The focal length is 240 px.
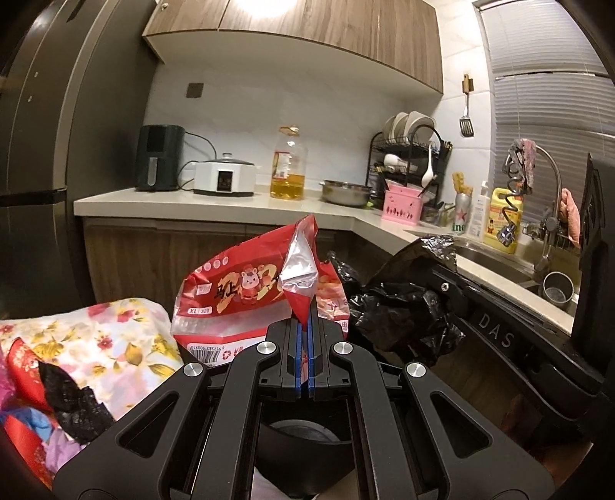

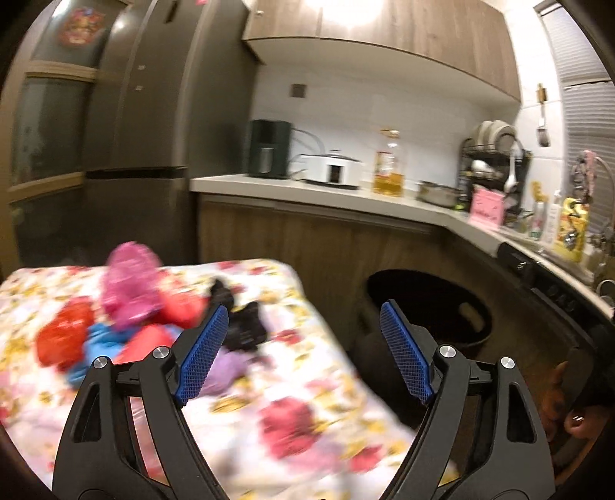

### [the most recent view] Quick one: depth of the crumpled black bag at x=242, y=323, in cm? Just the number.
25.3

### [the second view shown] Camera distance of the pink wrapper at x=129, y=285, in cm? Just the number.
21.4

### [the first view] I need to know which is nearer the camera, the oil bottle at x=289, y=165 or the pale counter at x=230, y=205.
pale counter

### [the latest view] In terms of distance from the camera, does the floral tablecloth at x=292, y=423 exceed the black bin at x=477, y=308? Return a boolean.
false

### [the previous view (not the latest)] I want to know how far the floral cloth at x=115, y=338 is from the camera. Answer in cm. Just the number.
26.3

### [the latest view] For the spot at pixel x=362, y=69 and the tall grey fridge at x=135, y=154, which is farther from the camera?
spot at pixel x=362, y=69

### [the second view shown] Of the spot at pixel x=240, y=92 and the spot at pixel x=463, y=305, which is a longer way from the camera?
spot at pixel x=240, y=92

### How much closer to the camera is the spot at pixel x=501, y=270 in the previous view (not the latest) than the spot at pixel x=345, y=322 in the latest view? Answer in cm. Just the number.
38.2

